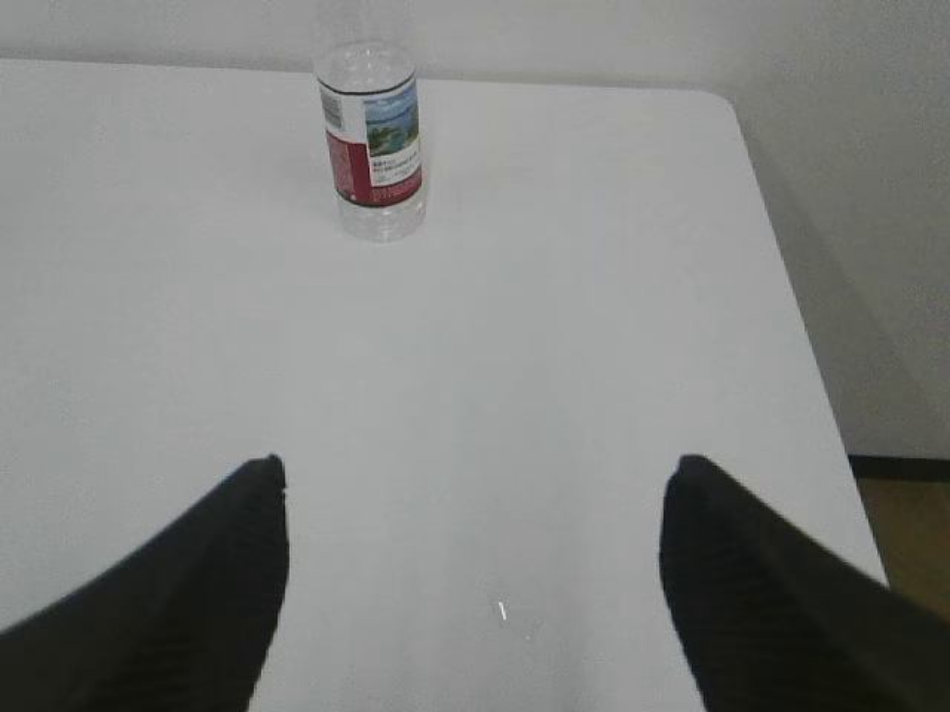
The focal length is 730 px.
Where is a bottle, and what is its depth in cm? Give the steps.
Location: (364, 73)
Endpoints: (325, 123), (417, 115)
Size in pixels = √((417 - 325)² + (123 - 115)²) = 92 px
True size ≈ 5.9 cm
Depth = focal length · true size / size in pixels = 730 · 5.9 / 92 = 46.8 cm
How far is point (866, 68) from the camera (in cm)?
65.8
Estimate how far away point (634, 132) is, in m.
0.629
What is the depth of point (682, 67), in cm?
67.5
